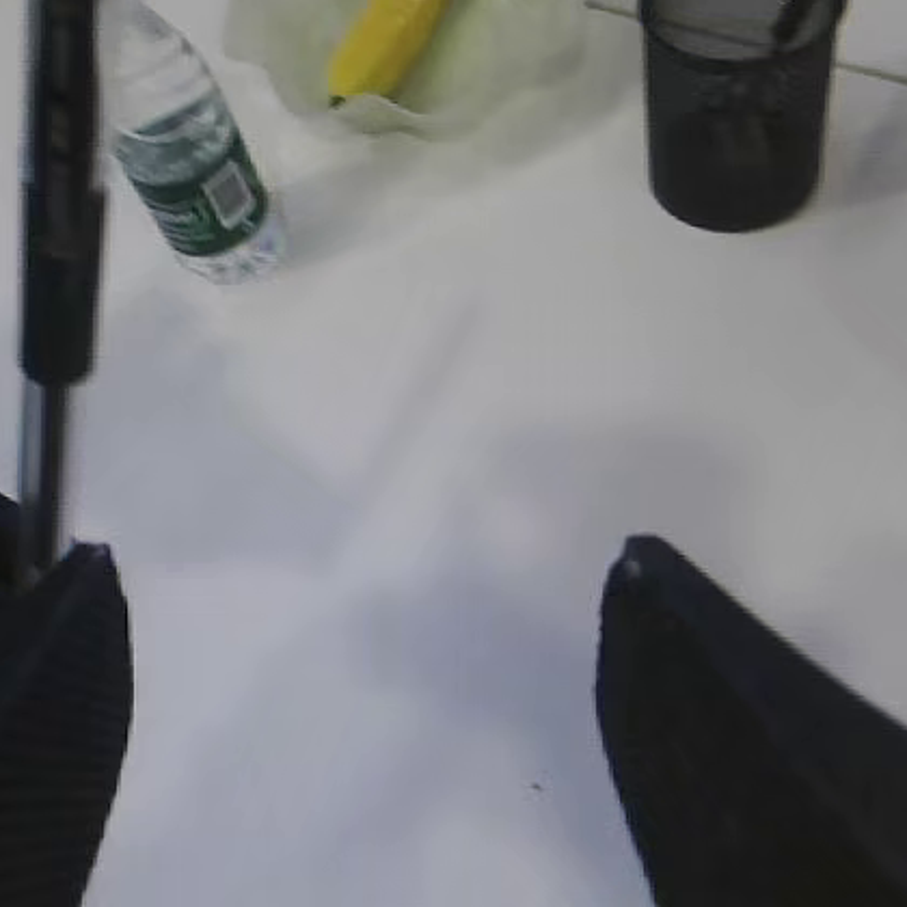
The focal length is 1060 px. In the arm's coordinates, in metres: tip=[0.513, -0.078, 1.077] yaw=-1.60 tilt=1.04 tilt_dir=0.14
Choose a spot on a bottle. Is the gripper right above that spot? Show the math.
Bottle: at (193, 173)
Where the gripper would land: (588, 889)
Offset right in the picture ≈ -0.140 m
Offset up in the picture ≈ 0.304 m
Picture right, in the arm's axes = (cos(yaw), sin(yaw)) = (cos(-1.60), sin(-1.60)) = (-0.029, -1.000)
Picture up, in the arm's axes = (-sin(yaw), cos(yaw)) = (1.000, -0.029)
Move = offset right × picture right + offset up × picture up = -0.140 × (-0.029, -1.000) + 0.304 × (1.000, -0.029) = (0.308, 0.131) m
Target = tip + move = (0.513, -0.078) + (0.308, 0.131) = (0.821, 0.053) m
Length of the move = √(0.308² + 0.131²) = 0.335 m
Lined up (within 0.02 m)? 0.335 ≥ 0.02, so no
